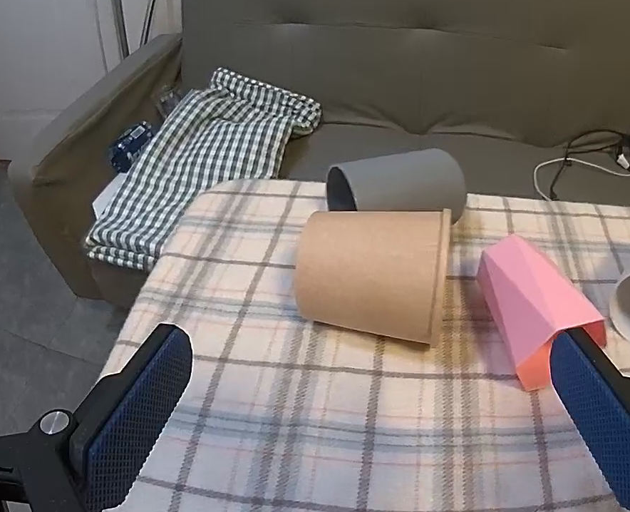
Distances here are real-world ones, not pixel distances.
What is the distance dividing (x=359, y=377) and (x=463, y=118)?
793 millimetres

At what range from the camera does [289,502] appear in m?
0.212

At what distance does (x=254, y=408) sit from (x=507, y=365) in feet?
0.544

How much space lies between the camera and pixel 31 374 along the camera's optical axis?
0.860 metres

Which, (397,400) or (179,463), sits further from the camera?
(397,400)

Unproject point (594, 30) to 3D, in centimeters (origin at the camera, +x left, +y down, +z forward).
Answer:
(-60.1, -48.3, 71.9)

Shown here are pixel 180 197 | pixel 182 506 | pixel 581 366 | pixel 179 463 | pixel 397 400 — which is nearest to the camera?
pixel 581 366

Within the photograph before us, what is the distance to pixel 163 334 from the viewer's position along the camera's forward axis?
0.102 metres

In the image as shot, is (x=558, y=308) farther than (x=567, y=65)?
No

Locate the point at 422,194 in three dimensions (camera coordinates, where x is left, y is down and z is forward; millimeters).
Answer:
(-81, -46, 322)

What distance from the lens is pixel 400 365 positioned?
0.276 metres

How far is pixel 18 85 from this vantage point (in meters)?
1.274

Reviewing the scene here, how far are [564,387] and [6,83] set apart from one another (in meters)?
1.853

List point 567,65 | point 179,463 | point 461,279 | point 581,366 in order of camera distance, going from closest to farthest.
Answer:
1. point 581,366
2. point 179,463
3. point 461,279
4. point 567,65

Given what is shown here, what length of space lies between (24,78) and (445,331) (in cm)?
164.6

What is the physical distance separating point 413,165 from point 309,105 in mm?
656

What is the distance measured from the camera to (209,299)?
0.322 meters

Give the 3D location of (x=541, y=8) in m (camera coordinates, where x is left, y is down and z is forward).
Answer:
(-0.471, -0.516, 0.726)

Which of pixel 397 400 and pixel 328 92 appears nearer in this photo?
pixel 397 400

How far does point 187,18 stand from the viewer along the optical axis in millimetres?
902

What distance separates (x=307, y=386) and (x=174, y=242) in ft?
0.586

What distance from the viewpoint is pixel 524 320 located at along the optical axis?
9.39 inches

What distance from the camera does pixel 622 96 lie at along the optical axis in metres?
0.780
